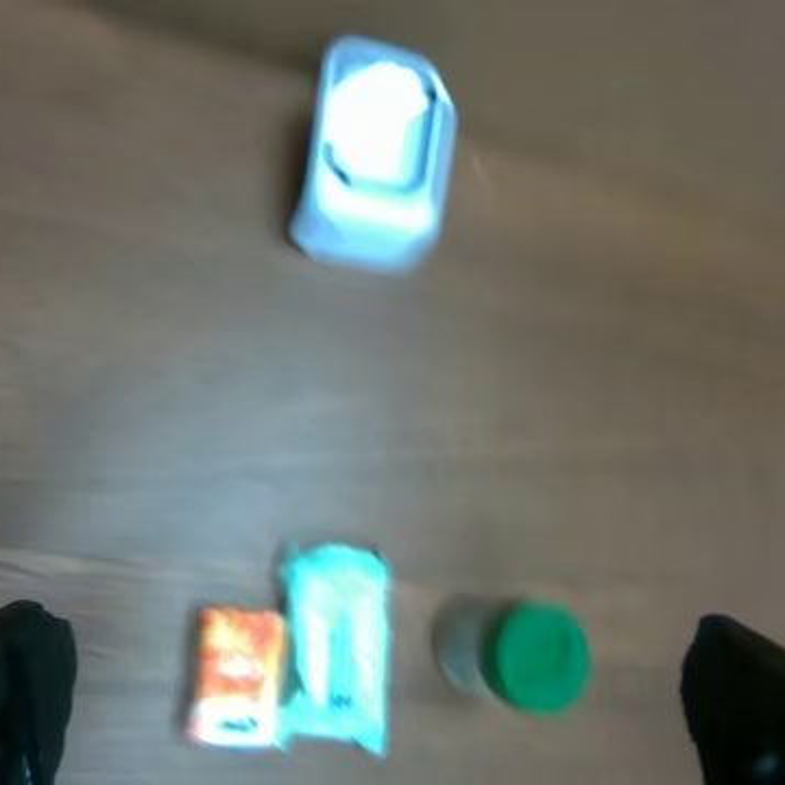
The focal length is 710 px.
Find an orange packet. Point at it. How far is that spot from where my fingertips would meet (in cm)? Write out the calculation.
Where the fingertips would meet: at (364, 645), depth: about 9.5 cm
Orange packet: at (234, 711), depth: about 40.7 cm
Ahead = object depth - fingertip depth = 40.7 - 9.5 = 31.2 cm
Right of the fingertips: about -7.8 cm
Down from the fingertips: about 14.9 cm
Total distance = sqrt(ahead^2 + right^2 + down^2) = sqrt(31.2^2 + (-7.8)^2 + 14.9^2) = 35.4 cm
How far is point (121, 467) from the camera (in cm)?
44.3
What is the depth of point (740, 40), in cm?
76.8
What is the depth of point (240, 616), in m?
0.428
